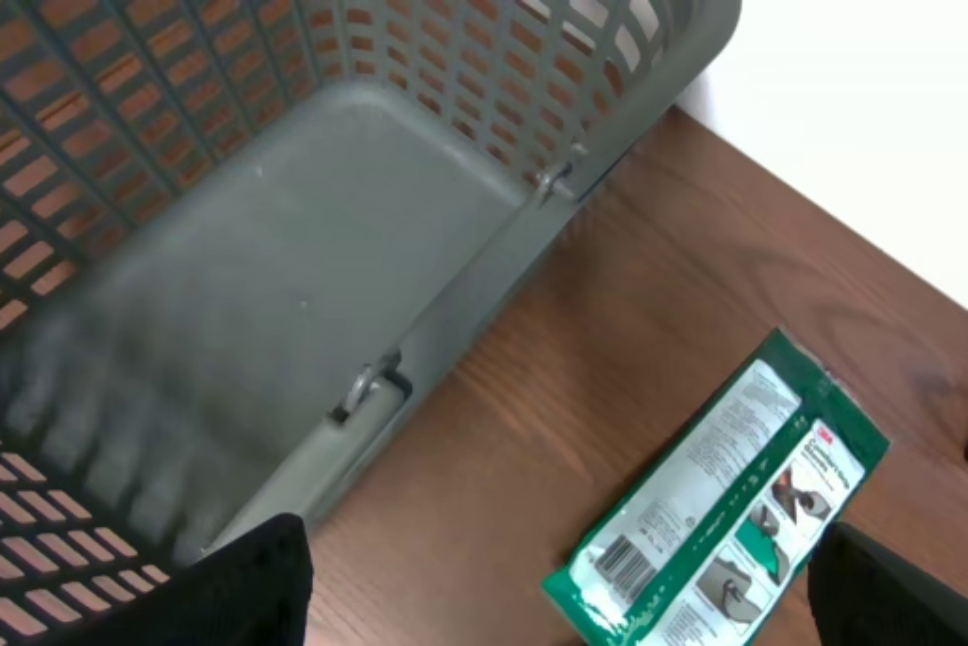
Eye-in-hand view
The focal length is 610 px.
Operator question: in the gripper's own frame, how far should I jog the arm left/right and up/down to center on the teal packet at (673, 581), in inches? right: 2.9 inches, then down: 10.5 inches
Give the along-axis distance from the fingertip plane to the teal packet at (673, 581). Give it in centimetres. around 23.8 centimetres
